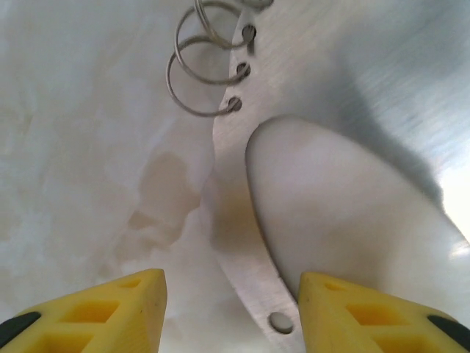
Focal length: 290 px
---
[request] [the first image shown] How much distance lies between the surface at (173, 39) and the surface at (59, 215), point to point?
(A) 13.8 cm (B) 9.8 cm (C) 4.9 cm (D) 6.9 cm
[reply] B
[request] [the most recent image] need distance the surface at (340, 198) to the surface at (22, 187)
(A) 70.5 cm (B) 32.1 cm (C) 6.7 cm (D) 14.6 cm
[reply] D
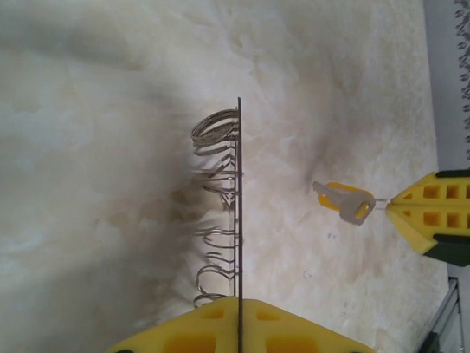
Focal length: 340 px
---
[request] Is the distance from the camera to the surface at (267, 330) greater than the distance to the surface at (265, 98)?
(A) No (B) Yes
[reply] A
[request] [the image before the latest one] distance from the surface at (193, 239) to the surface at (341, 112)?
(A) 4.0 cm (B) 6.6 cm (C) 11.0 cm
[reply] B
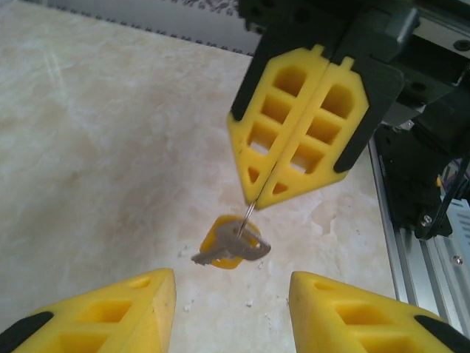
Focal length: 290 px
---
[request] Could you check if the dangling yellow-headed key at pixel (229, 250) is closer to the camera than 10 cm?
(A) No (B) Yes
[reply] A
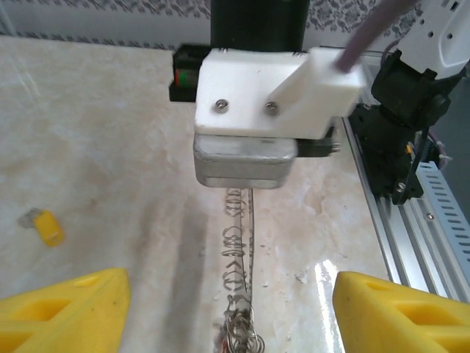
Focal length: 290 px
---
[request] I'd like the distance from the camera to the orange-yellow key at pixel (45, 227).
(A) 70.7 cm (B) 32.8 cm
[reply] B
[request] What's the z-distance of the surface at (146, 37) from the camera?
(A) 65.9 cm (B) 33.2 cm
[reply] A
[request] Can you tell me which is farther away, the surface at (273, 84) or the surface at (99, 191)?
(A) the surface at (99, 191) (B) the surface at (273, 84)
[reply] A
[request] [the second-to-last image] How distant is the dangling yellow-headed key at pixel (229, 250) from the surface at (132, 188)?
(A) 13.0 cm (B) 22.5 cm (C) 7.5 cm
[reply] B
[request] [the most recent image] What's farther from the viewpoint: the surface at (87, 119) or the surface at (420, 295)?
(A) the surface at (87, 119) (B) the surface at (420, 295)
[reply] A
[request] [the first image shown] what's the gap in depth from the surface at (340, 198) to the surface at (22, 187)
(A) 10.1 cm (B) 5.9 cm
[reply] B
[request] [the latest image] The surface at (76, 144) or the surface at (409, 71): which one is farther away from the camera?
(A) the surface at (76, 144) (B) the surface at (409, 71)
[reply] A
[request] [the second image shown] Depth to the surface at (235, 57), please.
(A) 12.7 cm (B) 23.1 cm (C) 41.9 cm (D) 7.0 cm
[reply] B
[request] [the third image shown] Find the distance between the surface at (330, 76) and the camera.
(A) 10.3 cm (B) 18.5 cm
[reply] A
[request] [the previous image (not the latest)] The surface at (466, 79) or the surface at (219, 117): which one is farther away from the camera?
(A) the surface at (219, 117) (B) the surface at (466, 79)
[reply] A
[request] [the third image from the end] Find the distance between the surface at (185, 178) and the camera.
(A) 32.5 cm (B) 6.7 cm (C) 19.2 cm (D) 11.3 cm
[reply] C
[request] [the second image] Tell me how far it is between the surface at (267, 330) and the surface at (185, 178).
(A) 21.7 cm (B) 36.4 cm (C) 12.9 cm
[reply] C
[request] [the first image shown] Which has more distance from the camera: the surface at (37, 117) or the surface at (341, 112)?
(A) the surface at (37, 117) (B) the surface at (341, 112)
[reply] A
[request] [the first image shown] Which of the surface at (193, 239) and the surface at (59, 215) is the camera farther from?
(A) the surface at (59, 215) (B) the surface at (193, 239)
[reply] A
